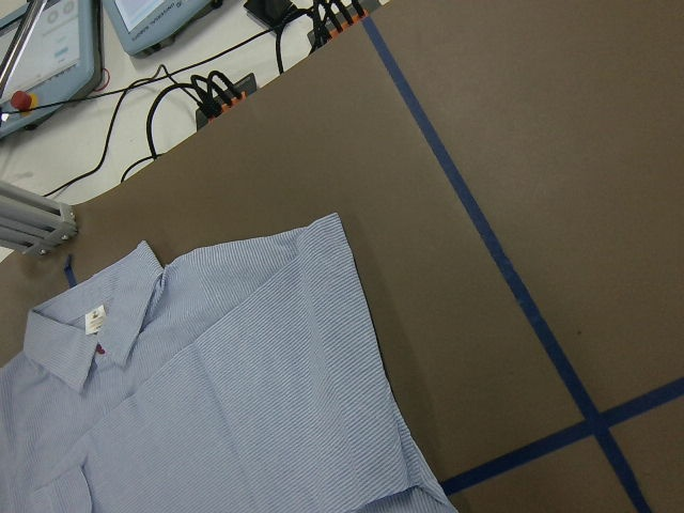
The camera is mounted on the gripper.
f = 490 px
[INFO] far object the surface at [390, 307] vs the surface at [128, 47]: surface at [128, 47]
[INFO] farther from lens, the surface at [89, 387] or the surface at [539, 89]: surface at [89, 387]
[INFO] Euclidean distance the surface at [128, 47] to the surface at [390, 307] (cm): 58
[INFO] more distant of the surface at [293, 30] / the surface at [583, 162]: surface at [293, 30]
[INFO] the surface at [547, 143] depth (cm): 39
